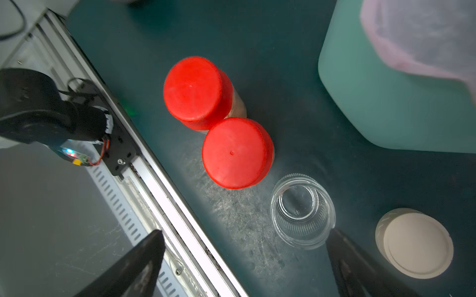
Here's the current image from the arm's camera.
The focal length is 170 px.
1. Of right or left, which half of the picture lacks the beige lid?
left
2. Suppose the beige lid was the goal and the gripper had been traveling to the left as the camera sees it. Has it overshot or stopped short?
overshot
